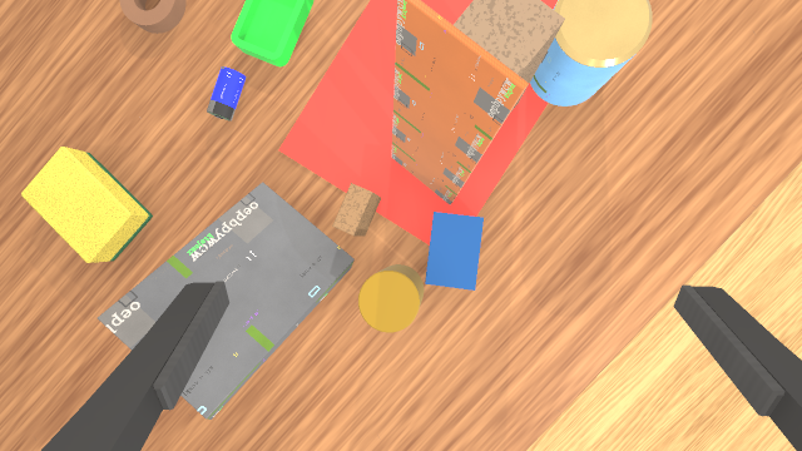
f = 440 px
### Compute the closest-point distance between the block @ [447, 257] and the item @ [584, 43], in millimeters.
about 135 mm

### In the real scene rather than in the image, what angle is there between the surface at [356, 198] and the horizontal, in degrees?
about 0°

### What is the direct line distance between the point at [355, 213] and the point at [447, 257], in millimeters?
about 94 mm

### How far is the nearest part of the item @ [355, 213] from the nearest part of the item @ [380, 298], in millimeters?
about 40 mm

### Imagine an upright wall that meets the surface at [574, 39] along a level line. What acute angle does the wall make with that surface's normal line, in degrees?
about 1°

